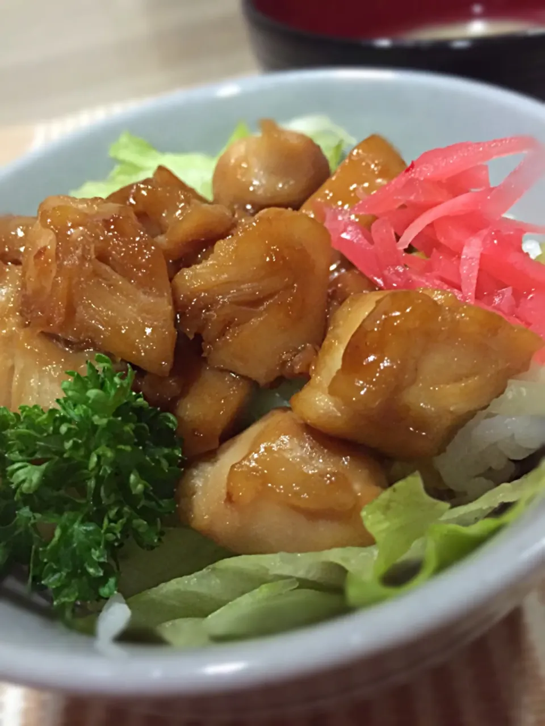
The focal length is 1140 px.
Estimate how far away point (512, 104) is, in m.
0.285
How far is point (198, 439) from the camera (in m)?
0.220
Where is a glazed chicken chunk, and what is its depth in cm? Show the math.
Position in the image: (409, 371)
Edges: (291, 404), (537, 336)
Size in the image = √((537 − 291)² + (404 − 336)²) = 255 px
True size ≈ 4.6 cm
Depth = focal length × true size / size in the image = 1140 × 4.6 / 255 = 20.6 cm
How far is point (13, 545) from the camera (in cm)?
21.4
